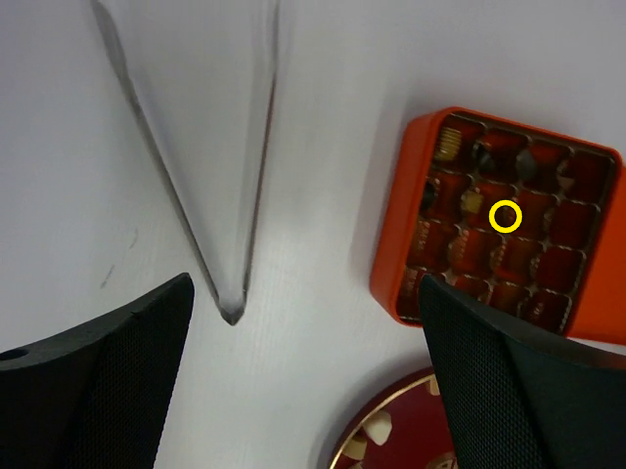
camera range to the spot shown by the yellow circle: 0.358 meters
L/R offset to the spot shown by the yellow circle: 0.184 meters right
